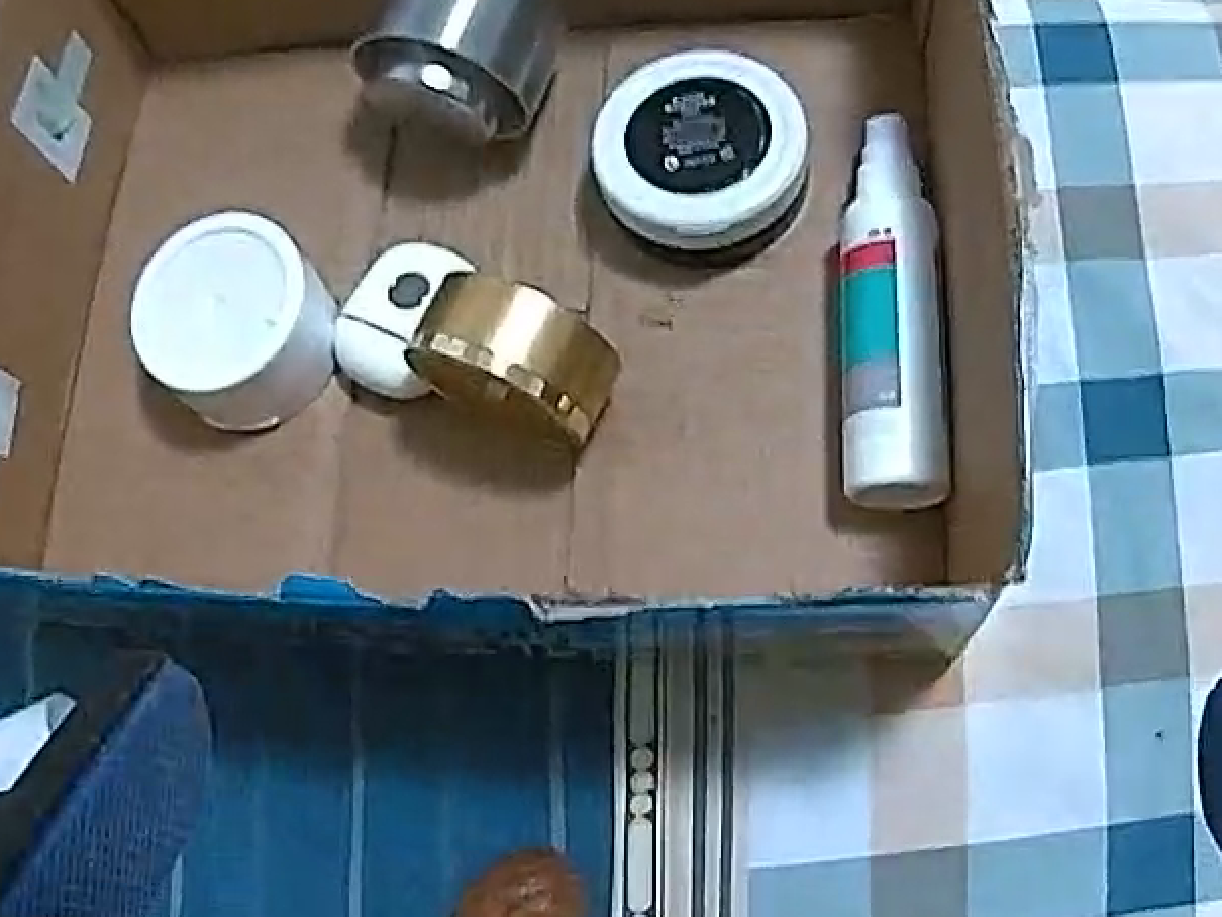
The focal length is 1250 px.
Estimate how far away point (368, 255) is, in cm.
44.3
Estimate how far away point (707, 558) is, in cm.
38.6
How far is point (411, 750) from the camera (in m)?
0.374
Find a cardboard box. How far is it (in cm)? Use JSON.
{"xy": [176, 15], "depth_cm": 46.3}
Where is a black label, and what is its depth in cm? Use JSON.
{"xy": [703, 134], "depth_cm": 41.5}
